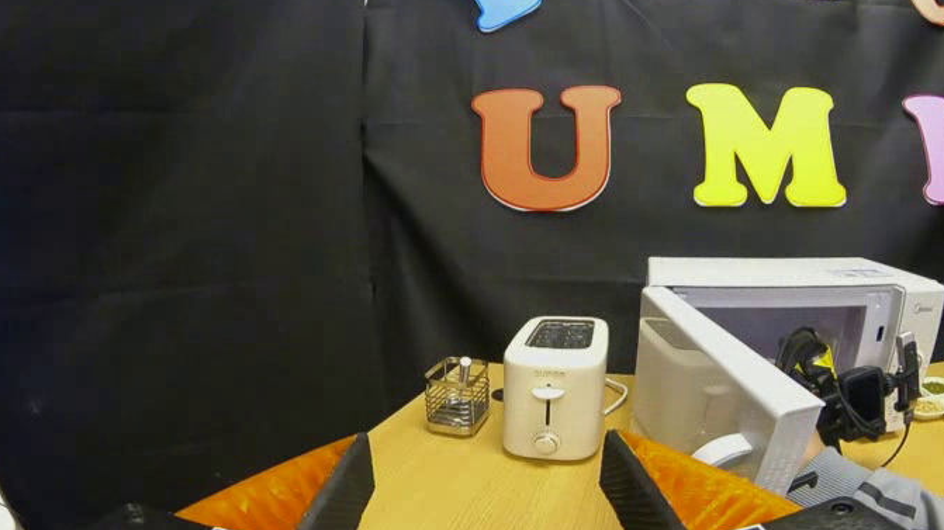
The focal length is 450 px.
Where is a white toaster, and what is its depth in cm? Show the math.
Location: (556, 352)
Edges: (504, 385), (604, 390)
Span in the image = sqrt((604 - 504)**2 + (390 - 385)**2) = 100 px
Physical span ~ 11.3 cm
Depth = focal length * physical span / span in the image = 450 * 11.3 / 100 = 50.9 cm
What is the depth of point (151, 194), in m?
0.559
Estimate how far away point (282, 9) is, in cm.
71.1
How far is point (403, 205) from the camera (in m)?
0.935
